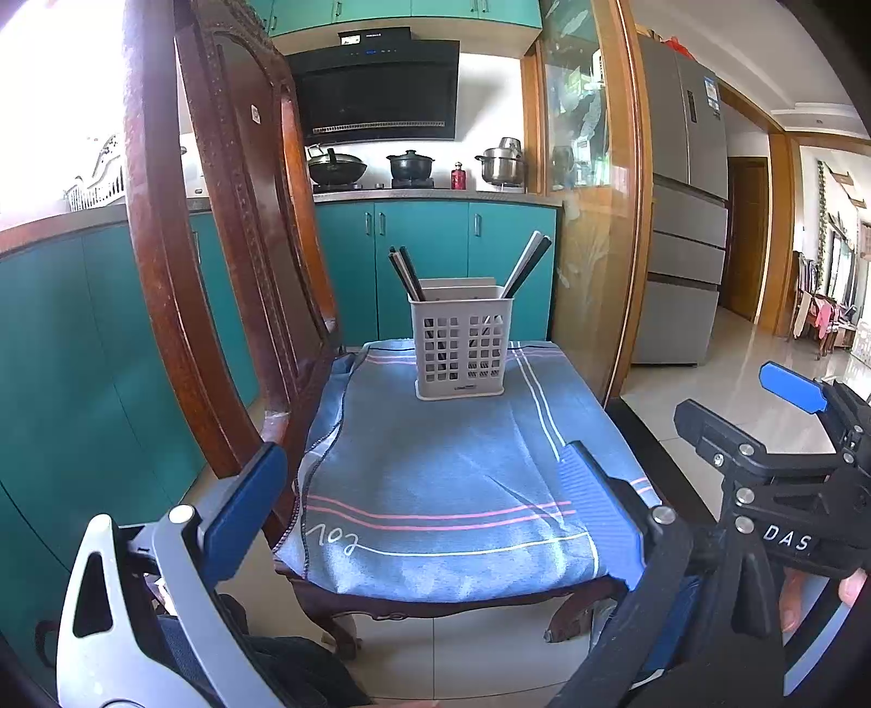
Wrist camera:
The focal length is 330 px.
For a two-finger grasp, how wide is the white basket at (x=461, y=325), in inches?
5.2 in
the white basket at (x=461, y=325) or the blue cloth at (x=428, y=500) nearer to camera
the blue cloth
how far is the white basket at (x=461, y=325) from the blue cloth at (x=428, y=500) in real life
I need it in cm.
23.4 cm
